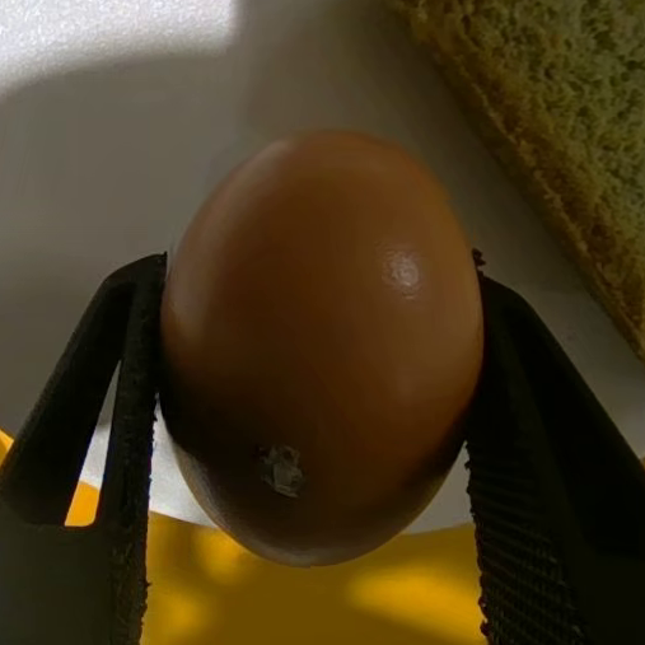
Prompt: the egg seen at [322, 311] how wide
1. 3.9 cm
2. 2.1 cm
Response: 1.

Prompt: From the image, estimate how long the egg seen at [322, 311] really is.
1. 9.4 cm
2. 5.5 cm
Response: 2.

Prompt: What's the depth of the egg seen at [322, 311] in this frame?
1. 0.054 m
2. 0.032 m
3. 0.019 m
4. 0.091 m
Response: 4.

